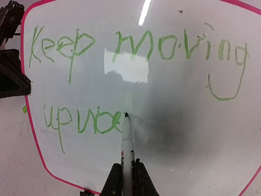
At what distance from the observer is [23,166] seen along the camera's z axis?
23.9 centimetres

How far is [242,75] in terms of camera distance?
0.100 metres

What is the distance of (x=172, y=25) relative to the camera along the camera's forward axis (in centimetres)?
10.2

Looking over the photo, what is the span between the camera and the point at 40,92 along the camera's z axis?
15.2 cm

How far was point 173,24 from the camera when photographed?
10.2 cm

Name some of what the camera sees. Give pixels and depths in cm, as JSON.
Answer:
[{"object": "white marker", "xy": [126, 141], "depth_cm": 10.8}]

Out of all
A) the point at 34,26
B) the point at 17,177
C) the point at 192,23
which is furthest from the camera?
the point at 17,177

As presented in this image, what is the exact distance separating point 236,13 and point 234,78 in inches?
2.43

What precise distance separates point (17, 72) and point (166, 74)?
18.6 centimetres

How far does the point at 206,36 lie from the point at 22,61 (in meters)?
0.210

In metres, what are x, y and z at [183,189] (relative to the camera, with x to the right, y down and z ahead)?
(0.078, 0.125, 0.155)

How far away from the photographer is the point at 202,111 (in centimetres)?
11.9

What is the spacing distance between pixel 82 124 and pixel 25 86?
3.71 inches

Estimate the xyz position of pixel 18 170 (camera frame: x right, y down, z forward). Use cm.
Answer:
(-25.7, 17.2, 23.2)

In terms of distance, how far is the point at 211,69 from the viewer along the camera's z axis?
0.106 metres

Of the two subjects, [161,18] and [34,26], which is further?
[34,26]

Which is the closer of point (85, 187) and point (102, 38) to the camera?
point (102, 38)

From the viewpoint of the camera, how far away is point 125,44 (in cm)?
11.5
